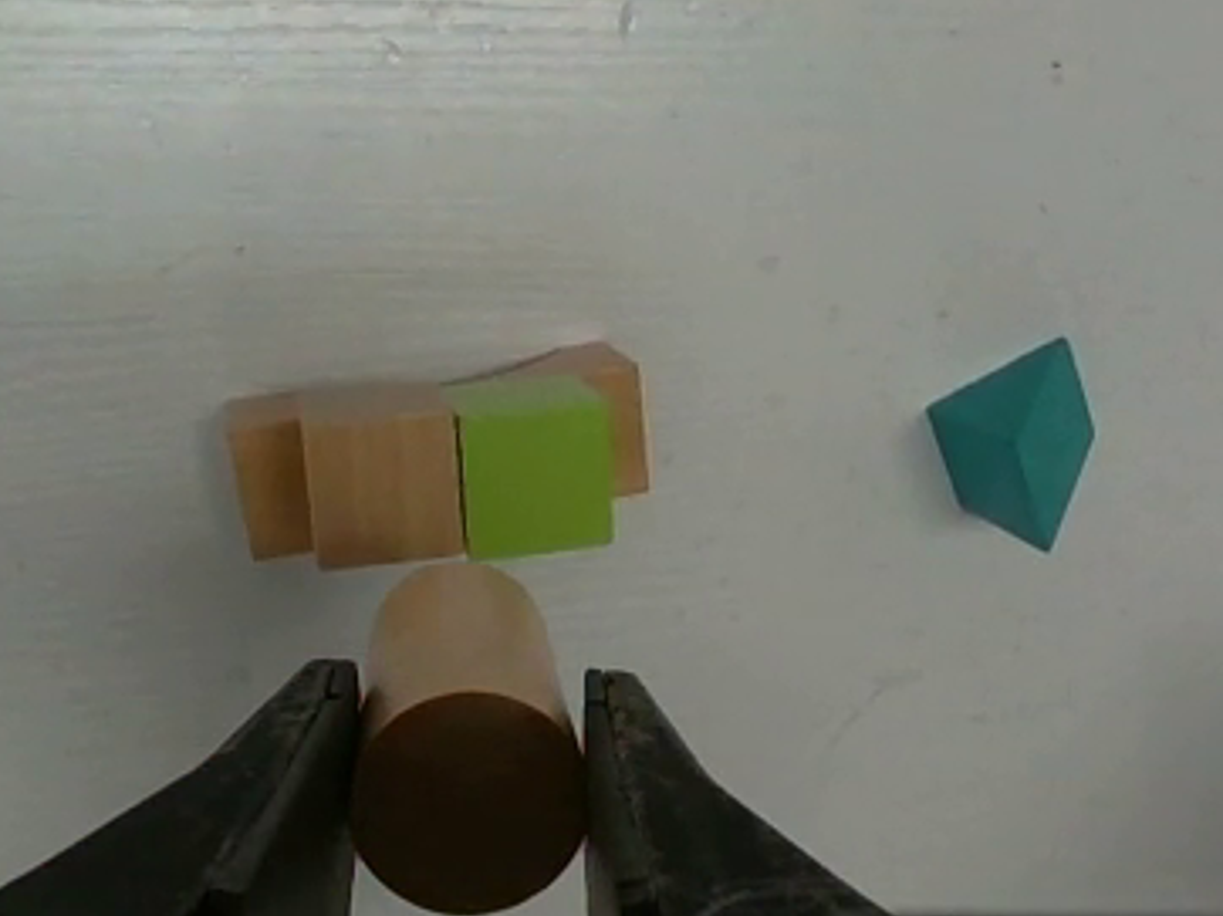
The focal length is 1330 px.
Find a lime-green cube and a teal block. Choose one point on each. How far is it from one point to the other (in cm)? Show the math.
Lime-green cube: at (535, 474), depth ≈ 21.9 cm
Teal block: at (1015, 444), depth ≈ 26.0 cm
Offset across the image ≈ 9.5 cm
Depth offset = 26.0 - 21.9 = 4.1 cm
Distance = √(offset across the image² + depth offset²) = √(9.5² + 4.1²) = 10.3 cm
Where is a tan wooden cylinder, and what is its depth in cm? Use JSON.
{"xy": [467, 745], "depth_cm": 12.5}
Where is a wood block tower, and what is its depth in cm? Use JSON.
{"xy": [434, 474], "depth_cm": 21.6}
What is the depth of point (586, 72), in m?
0.25
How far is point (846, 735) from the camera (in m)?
0.31
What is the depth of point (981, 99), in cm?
26.5
